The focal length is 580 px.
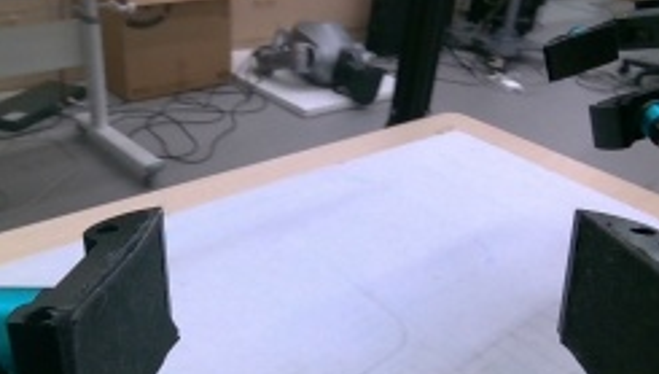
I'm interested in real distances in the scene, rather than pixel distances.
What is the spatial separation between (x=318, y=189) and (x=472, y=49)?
3.330 metres

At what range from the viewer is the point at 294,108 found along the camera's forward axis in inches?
96.68

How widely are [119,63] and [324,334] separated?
219.5 cm

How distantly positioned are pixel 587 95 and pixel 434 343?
3085 mm

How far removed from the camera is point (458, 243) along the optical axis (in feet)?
1.638

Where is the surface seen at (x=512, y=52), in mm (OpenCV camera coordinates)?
(1086, -798, 3551)

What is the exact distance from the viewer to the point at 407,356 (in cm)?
37.1

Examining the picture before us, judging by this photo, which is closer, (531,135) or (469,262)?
(469,262)

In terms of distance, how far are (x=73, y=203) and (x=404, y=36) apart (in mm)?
1046

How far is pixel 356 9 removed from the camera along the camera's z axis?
3.392 m

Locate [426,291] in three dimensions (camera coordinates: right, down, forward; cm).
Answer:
(7.2, 7.9, 43.5)

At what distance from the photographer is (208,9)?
244.0 centimetres

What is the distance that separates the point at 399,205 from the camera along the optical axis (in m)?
0.546

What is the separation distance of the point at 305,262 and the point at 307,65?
7.342 ft

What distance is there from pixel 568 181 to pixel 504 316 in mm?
270

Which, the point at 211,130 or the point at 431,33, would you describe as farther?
the point at 211,130

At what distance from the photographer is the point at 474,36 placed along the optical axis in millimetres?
3647

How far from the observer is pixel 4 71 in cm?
170.8

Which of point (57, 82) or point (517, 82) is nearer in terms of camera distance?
point (57, 82)

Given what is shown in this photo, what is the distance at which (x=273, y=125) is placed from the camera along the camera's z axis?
233.7 centimetres

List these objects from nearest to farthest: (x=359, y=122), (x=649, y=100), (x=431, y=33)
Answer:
(x=649, y=100) → (x=431, y=33) → (x=359, y=122)

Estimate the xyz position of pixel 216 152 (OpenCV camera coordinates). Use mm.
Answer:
(-403, -123, 2067)

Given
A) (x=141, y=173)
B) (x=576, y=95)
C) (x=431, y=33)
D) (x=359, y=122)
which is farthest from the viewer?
(x=576, y=95)
